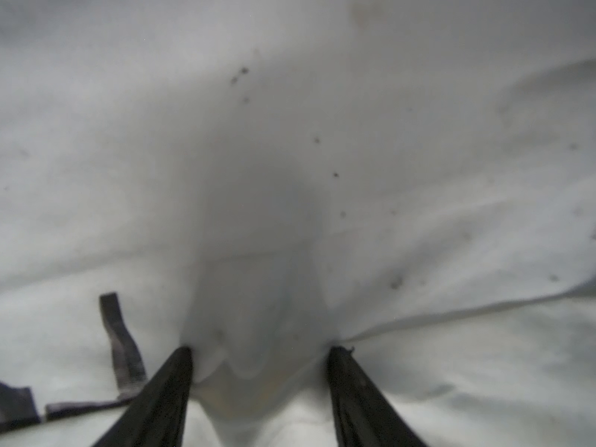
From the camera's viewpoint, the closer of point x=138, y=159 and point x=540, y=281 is point x=138, y=159.
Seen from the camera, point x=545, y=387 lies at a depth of 0.116 meters.
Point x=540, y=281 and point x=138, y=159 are 0.149 meters apart.
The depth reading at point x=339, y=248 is 0.095 meters.
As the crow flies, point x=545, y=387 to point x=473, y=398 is 0.028 meters.
